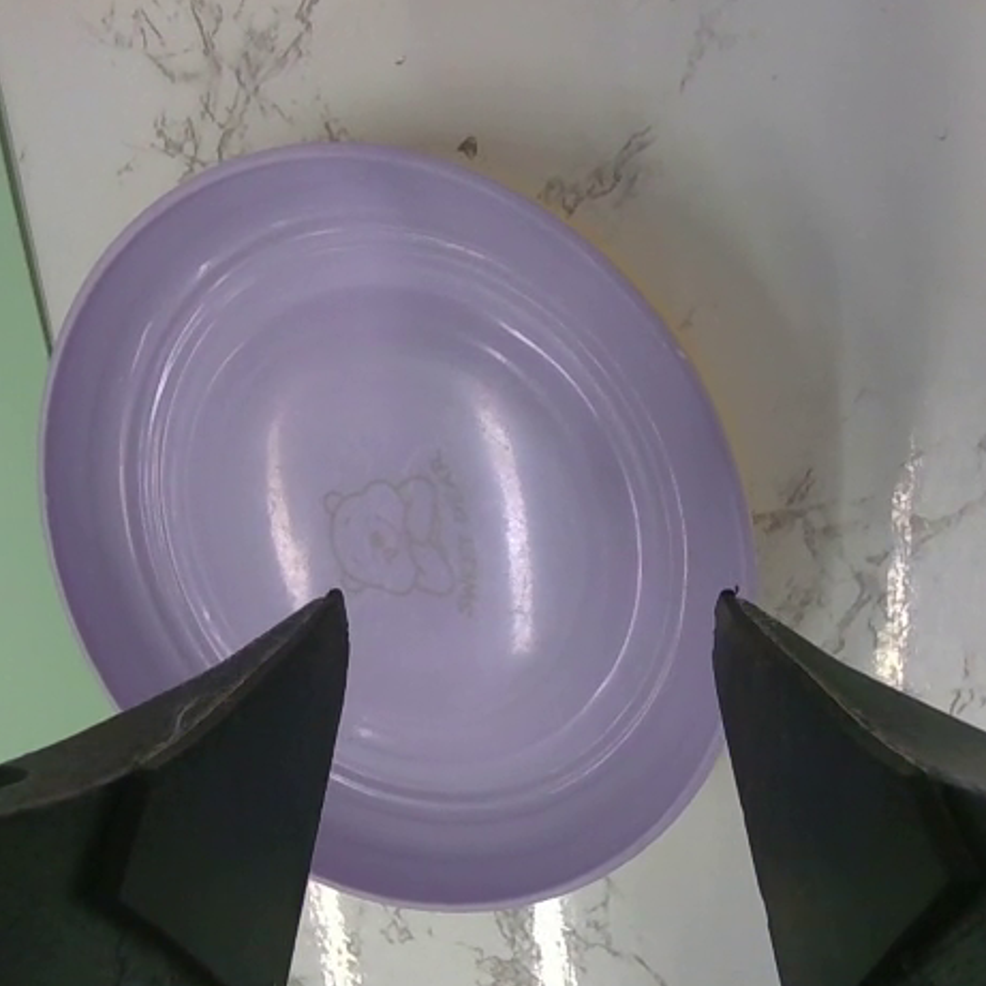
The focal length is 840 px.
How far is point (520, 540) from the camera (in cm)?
22.6
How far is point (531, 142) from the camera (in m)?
0.204
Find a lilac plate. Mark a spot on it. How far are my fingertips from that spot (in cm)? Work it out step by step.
Where the fingertips would meet: at (528, 619), depth ≈ 14.9 cm
Lilac plate: at (345, 371), depth ≈ 22.5 cm
Ahead = object depth - fingertip depth = 22.5 - 14.9 = 7.6 cm
Right of the fingertips ≈ -5.0 cm
Down from the fingertips ≈ -5.6 cm
Straight-line distance = sqrt(ahead^2 + right^2 + down^2) = sqrt(7.6^2 + (-5.0)^2 + (-5.6)^2) = 10.7 cm
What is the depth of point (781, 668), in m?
0.109
